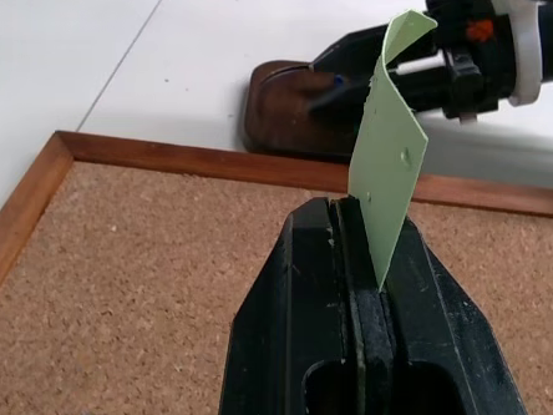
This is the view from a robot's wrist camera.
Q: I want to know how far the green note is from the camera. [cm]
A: 7.4 centimetres
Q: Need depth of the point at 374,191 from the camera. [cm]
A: 7.8 centimetres
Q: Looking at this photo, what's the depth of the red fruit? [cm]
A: Not in view
